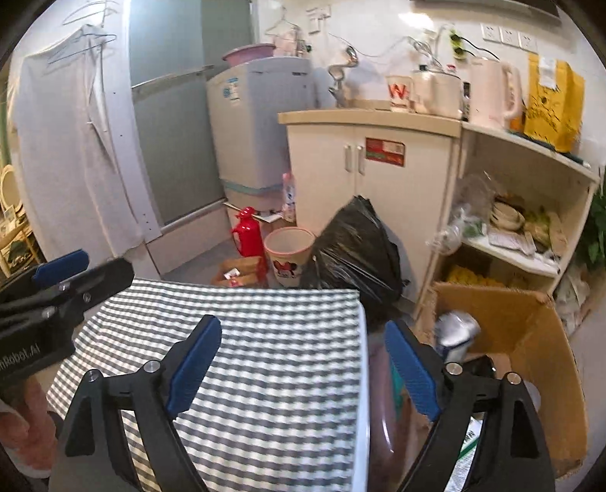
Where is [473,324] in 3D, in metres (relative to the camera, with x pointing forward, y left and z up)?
(0.235, -0.220, -0.099)

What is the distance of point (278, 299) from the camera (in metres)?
0.409

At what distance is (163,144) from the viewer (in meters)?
1.082

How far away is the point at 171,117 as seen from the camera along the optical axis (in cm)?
104.8

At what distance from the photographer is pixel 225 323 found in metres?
0.377

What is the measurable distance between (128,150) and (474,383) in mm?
1432

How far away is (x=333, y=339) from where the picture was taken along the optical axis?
329 mm

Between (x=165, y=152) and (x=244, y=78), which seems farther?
(x=165, y=152)

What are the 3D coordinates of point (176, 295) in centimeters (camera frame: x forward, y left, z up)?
(43.6, 26.3, -10.1)

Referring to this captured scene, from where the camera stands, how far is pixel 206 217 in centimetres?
144.1

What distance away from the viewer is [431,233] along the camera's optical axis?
2.313 ft

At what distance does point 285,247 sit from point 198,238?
658mm

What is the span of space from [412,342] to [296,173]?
103.3 centimetres

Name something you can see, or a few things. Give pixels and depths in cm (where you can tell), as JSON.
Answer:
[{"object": "cardboard box", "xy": [535, 341]}, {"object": "white packet", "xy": [455, 334], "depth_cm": 22.5}]

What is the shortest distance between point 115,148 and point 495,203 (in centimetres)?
175.2

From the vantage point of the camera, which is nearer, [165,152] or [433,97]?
[433,97]

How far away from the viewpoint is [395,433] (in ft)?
0.778

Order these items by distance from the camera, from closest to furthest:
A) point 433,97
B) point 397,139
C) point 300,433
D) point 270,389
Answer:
1. point 300,433
2. point 270,389
3. point 433,97
4. point 397,139
